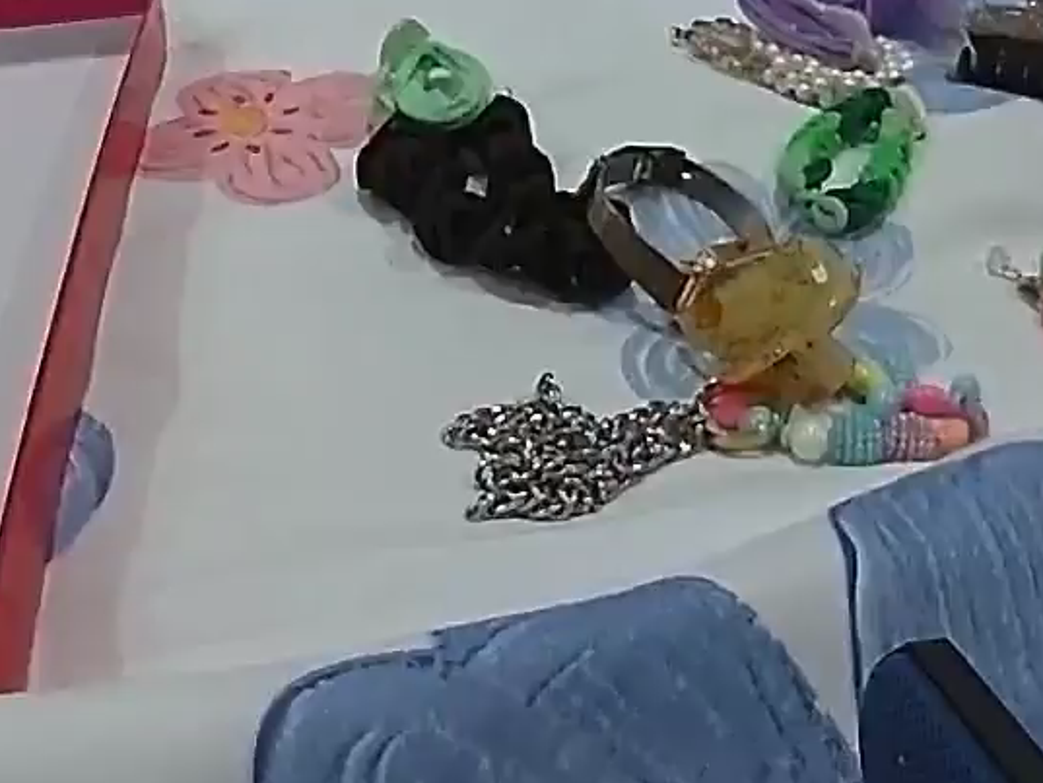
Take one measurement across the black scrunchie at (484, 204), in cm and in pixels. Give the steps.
Real size ≈ 4.3 cm
Edges: (431, 259), (556, 174)
Apparent size = √((556 − 431)² + (259 − 174)²) = 151 px
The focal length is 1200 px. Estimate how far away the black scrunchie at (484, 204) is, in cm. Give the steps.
Distance = focal length × real size / apparent size = 1200 × 4.3 / 151 = 34.2 cm
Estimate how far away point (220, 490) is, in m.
0.267
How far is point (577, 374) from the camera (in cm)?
29.8
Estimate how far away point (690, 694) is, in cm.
19.2
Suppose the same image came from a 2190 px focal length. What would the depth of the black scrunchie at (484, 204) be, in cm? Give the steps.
Distance = focal length × real size / apparent size = 2190 × 4.3 / 151 = 62.4 cm
